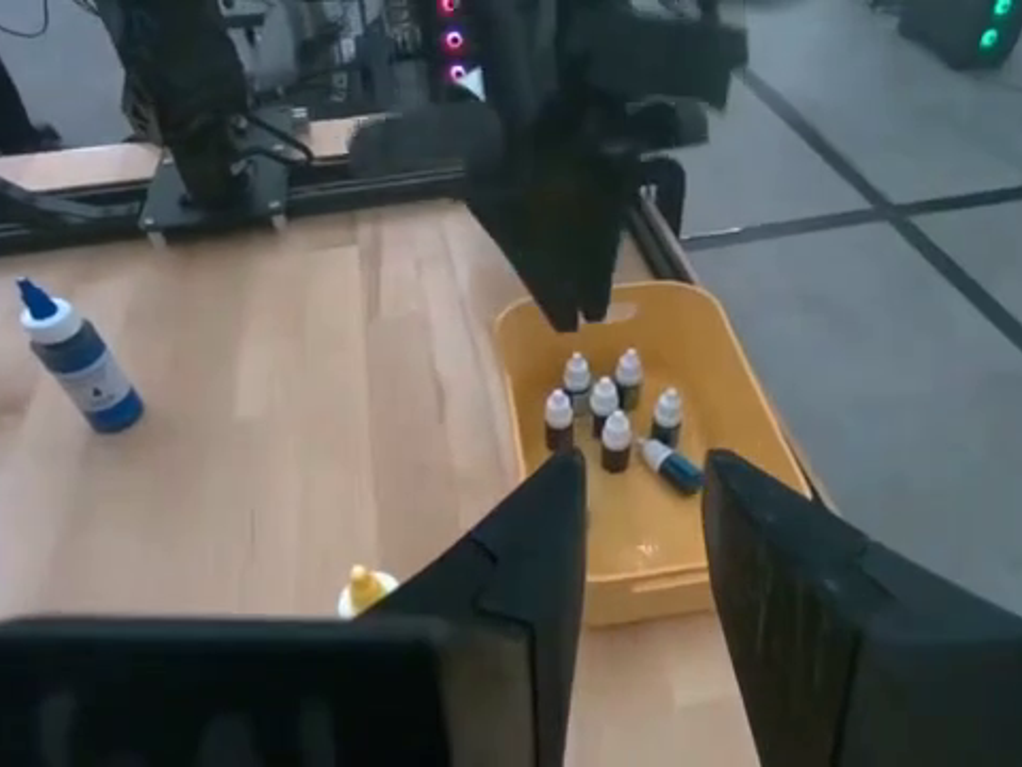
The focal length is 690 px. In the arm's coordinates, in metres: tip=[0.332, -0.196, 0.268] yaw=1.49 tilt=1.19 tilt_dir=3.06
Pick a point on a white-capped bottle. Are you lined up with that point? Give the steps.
White-capped bottle: at (603, 393)
Where the gripper would land if lowered vertically: below the picture
Gap right in the picture ≈ 0.013 m
Gap up in the picture ≈ 0.251 m
Picture right, in the arm's axes = (cos(yaw), sin(yaw)) = (cos(1.49), sin(1.49)) = (0.081, 0.997)
Picture up, in the arm's axes = (-sin(yaw), cos(yaw)) = (-0.997, 0.081)
Move = gap right × picture right + gap up × picture up = 0.013 × (0.081, 0.997) + 0.251 × (-0.997, 0.081) = (-0.249, 0.033) m
Goal = tip + move = (0.332, -0.196) + (-0.249, 0.033) = (0.083, -0.163) m
Length of the move = √((-0.249)² + 0.033²) = 0.251 m
Lined up (within 0.02 m)? 0.251 ≥ 0.02, so no
